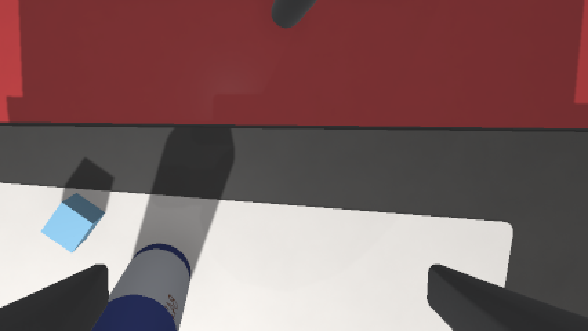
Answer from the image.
Query: Which lies nearer to the arm's fingertips, the cube @ (72, 222) or the bottle @ (140, 319)?
Result: In the comparison of the cube @ (72, 222) and the bottle @ (140, 319), the gripper's nearest is the bottle.
Query: Robot, how far up or down in your own frame do you need to shift to line up with pixel (512, 284) (millimetres)? A rough figure will do.
Result: The gripper's vertical error to pixel (512, 284), expressed in its own frame, is 146 millimeters down.
Query: how much do we shift the wrist sideways to center the fingers on pixel (512, 284)
(in millimetres) A rough figure will do.
Result: The left-right offset of pixel (512, 284) with respect to the end effector is 288 millimeters to the right.
Query: Give me the fingertip distance to pixel (323, 157). (in millimetres) A rough figure will do.
Result: Straight-line range from the fingertips to pixel (323, 157): 303 millimeters.
Query: Are my fingertips within 610 millimeters of pixel (112, 261)? Yes or no?
Result: Yes
Query: Going 650 millimeters along the direction the fingers point: short of pixel (512, 284) still? Yes or no?
Result: No
